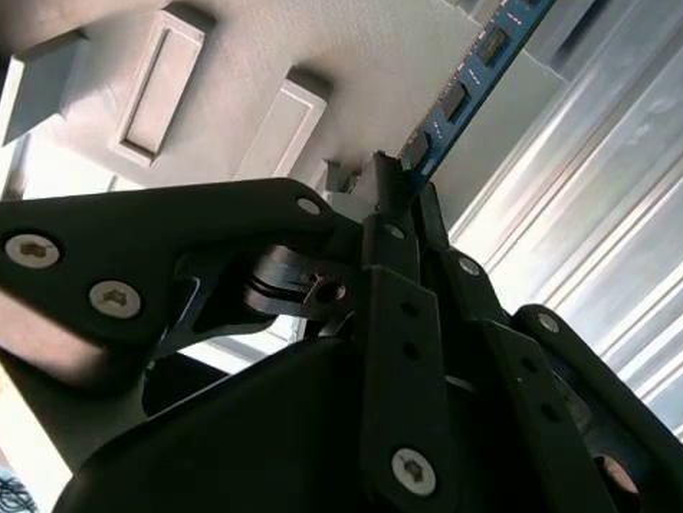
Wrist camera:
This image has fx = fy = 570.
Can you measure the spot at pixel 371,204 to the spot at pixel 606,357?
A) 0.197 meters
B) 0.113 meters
A)
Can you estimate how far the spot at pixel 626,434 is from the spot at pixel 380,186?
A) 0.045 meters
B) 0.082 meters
B)
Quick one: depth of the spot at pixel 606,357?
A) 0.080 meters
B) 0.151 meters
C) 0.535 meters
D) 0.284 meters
D)
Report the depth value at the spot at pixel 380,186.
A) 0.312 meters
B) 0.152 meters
B)
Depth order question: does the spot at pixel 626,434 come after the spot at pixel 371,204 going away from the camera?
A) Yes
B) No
B)
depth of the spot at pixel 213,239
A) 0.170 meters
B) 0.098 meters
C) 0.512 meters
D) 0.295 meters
B)
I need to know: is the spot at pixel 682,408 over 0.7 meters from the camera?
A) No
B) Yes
A)
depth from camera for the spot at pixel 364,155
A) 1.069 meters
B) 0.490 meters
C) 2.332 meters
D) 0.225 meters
D)
